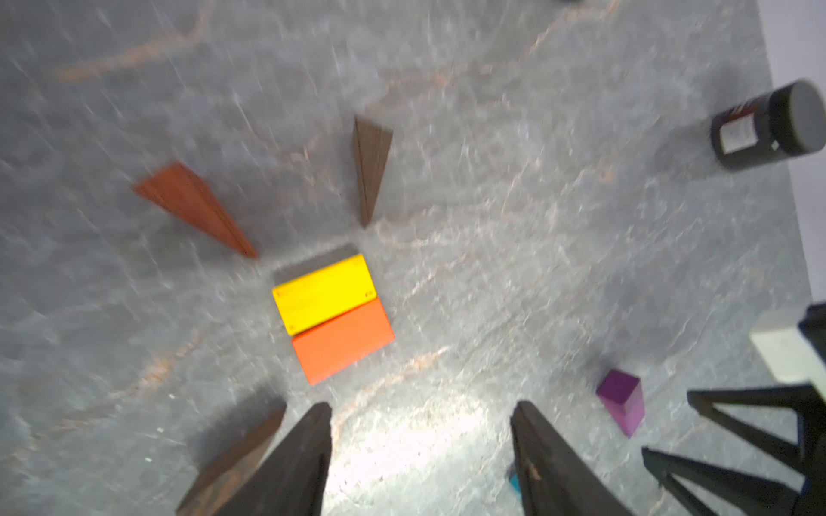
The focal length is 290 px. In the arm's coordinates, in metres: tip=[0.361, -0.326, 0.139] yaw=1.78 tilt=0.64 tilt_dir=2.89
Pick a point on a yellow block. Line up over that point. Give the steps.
Yellow block: at (311, 299)
Spot straight below the gripper: (368, 350)
Gap right in the image ≈ -0.037 m
Gap up in the image ≈ 0.031 m
Image right, in the arm's axes = (cos(yaw), sin(yaw)) = (cos(1.78), sin(1.78)) = (-0.208, 0.978)
Image up, in the arm's axes = (-sin(yaw), cos(yaw)) = (-0.978, -0.208)
Move = gap right · image right + gap up · image up = -0.037 · (-0.208, 0.978) + 0.031 · (-0.978, -0.208) = (-0.023, -0.043) m
Target = tip + move = (0.361, -0.326) + (-0.023, -0.043) = (0.338, -0.369) m
Distance to move = √((-0.023)² + (-0.043)²) = 0.049 m
Lined up already (within 0.02 m)? 0.049 ≥ 0.02, so no
